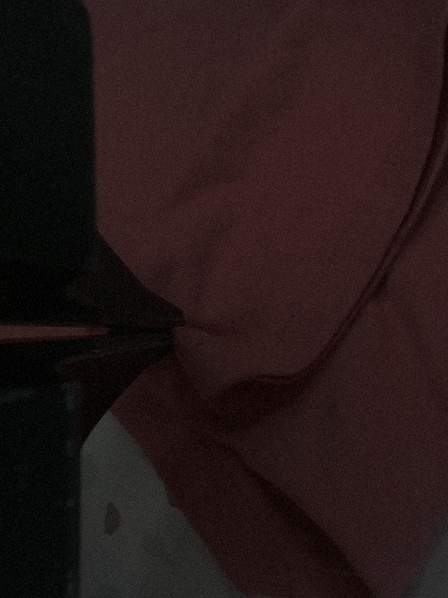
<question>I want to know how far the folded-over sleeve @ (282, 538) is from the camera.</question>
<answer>11.9 cm, roughly.</answer>
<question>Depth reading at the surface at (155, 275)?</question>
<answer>Approximately 17.1 cm.</answer>
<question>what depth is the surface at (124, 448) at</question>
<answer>17.3 cm.</answer>
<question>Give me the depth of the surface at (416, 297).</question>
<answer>12.4 cm from the camera.</answer>
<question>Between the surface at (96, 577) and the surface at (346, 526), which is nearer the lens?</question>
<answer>The surface at (346, 526), it seems.</answer>
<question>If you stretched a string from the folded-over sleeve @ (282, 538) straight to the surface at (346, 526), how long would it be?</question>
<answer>Approximately 2.9 cm.</answer>
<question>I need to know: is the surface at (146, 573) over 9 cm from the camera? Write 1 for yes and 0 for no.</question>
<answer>1</answer>
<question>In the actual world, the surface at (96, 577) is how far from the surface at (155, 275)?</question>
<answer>~11.0 cm</answer>
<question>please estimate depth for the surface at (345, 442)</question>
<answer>I'd estimate 11.0 cm.</answer>
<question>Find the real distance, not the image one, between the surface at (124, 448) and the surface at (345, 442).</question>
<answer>My estimate is 9.6 cm.</answer>
